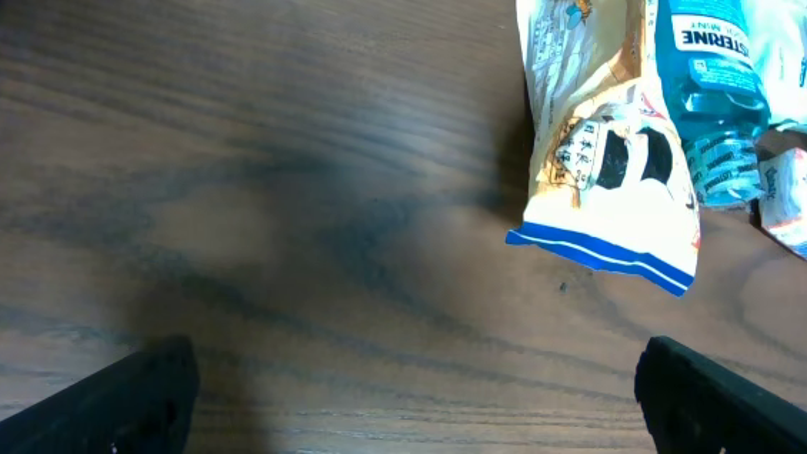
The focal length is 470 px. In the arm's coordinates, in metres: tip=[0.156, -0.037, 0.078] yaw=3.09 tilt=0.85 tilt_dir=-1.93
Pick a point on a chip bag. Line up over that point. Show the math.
Chip bag: at (612, 212)
Going straight down, the gripper lands at: (332, 362)
Gap right in the image ≈ 0.094 m
Gap up in the image ≈ 0.055 m
Image right, in the arm's axes = (cos(yaw), sin(yaw)) = (cos(3.09), sin(3.09)) = (-0.999, 0.052)
Image up, in the arm's axes = (-sin(yaw), cos(yaw)) = (-0.052, -0.999)
Move = gap right * image right + gap up * image up = 0.094 * (-0.999, 0.052) + 0.055 * (-0.052, -0.999) = (-0.097, -0.050) m
Goal = tip + move = (0.156, -0.037) + (-0.097, -0.050) = (0.059, -0.087) m
Distance to move = sqrt((-0.097)^2 + (-0.050)^2) = 0.109 m
Lined up already (within 0.02 m)? 0.109 >= 0.02, so no
